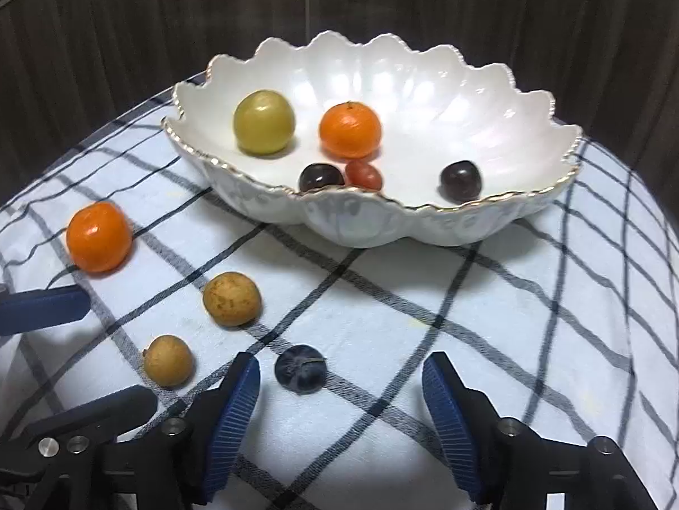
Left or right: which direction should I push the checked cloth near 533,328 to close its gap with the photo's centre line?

Left

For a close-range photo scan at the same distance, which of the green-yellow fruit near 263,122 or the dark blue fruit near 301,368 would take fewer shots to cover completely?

The dark blue fruit

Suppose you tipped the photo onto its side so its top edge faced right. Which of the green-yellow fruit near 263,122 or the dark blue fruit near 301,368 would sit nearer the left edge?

The dark blue fruit

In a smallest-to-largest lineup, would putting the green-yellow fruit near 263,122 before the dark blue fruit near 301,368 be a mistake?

Yes

